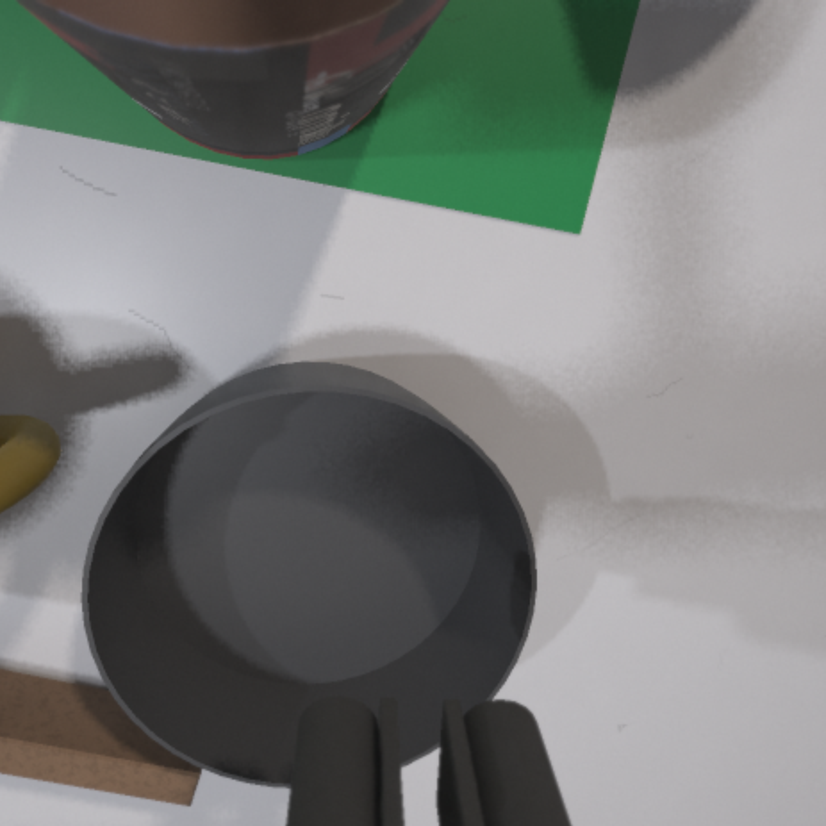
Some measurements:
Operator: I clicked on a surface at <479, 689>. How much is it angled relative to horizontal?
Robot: 88°
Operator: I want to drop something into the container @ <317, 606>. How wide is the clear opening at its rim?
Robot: 101 mm
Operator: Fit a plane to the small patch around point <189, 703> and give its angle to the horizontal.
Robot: 86°
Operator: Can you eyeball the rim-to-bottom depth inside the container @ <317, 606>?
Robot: 35 mm
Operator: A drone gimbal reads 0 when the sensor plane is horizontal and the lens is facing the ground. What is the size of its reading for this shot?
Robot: 19°
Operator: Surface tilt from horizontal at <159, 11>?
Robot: 45°
